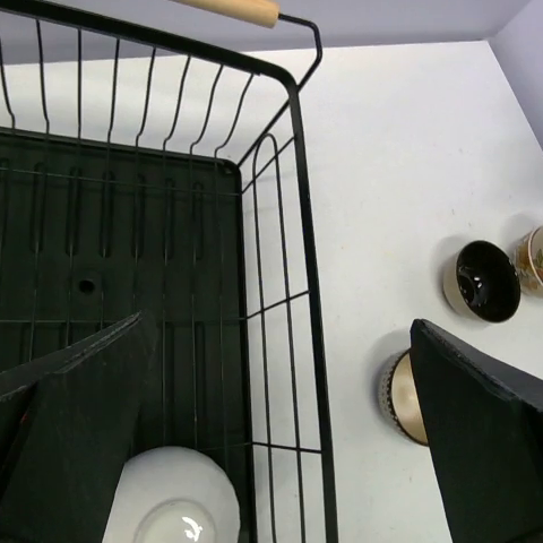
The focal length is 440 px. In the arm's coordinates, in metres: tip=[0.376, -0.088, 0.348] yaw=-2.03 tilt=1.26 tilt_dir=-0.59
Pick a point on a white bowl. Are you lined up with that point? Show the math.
White bowl: pixel (173, 494)
Where the gripper would land if it went straight down: (164, 395)
Gap right in the picture: about 0.004 m
Gap up in the picture: about -0.075 m
Picture right, in the arm's axes = (cos(yaw), sin(yaw)) = (cos(-2.03), sin(-2.03)) = (-0.443, -0.896)
Picture up, in the arm's axes = (-sin(yaw), cos(yaw)) = (0.896, -0.443)
Move = gap right * picture right + gap up * picture up = 0.004 * (-0.443, -0.896) + (-0.075) * (0.896, -0.443) = (-0.069, 0.030) m
Target = tip + move = (0.376, -0.088) + (-0.069, 0.030) = (0.307, -0.058) m
Distance to move = sqrt((-0.069)^2 + 0.030^2) = 0.075 m
Lined up (within 0.02 m)? 0.075 >= 0.02, so no
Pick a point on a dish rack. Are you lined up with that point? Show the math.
Dish rack: pixel (123, 175)
Where the gripper would land if it went straight down: (164, 395)
Gap right in the picture: about -0.068 m
Gap up in the picture: about 0.214 m
Picture right, in the arm's axes = (cos(yaw), sin(yaw)) = (cos(-2.03), sin(-2.03)) = (-0.443, -0.896)
Picture up, in the arm's axes = (-sin(yaw), cos(yaw)) = (0.896, -0.443)
Move = gap right * picture right + gap up * picture up = -0.068 * (-0.443, -0.896) + 0.214 * (0.896, -0.443) = (0.222, -0.034) m
Target = tip + move = (0.376, -0.088) + (0.222, -0.034) = (0.598, -0.122) m
Distance to move = sqrt(0.222^2 + (-0.034)^2) = 0.225 m
Lined up (within 0.02 m)? 0.225 >= 0.02, so no
